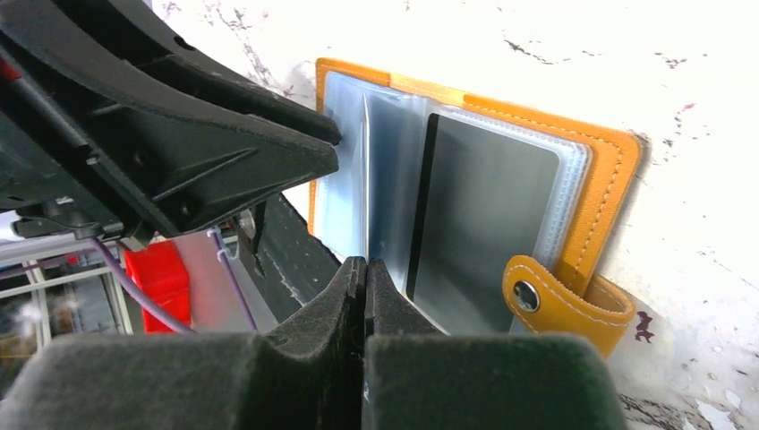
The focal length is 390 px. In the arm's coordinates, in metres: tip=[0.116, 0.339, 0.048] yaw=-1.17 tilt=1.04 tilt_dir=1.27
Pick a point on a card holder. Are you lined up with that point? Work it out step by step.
Card holder: pixel (562, 315)
Spot straight below the gripper: (417, 251)
Gap right in the image ≈ 0.068 m
Gap up in the image ≈ 0.004 m
Image right, in the arm's axes = (cos(yaw), sin(yaw)) = (cos(-1.17), sin(-1.17)) = (0.390, -0.921)
Image up, in the arm's axes = (-sin(yaw), cos(yaw)) = (0.921, 0.390)
Move = gap right · image right + gap up · image up = 0.068 · (0.390, -0.921) + 0.004 · (0.921, 0.390) = (0.030, -0.061) m
Target = tip + move = (0.116, 0.339) + (0.030, -0.061) = (0.146, 0.278) m
Length of the move = √(0.030² + (-0.061)²) = 0.068 m
Lined up (within 0.02 m)? 0.068 ≥ 0.02, so no
